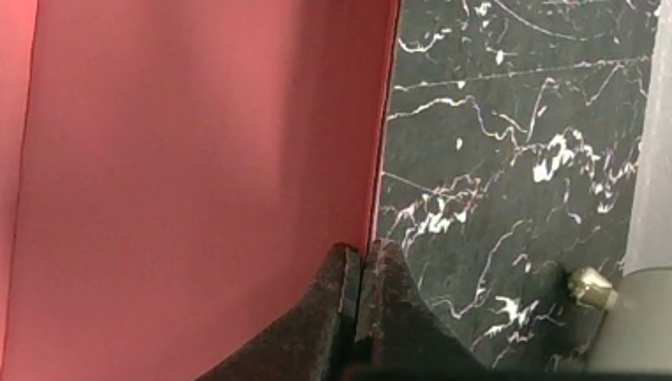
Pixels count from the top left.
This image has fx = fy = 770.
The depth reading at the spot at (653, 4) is 0.52 meters.
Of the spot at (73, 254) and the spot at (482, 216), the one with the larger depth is the spot at (482, 216).
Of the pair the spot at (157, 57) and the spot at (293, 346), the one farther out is the spot at (157, 57).
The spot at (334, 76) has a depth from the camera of 0.16 meters.
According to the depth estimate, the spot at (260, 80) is 0.16 meters from the camera.
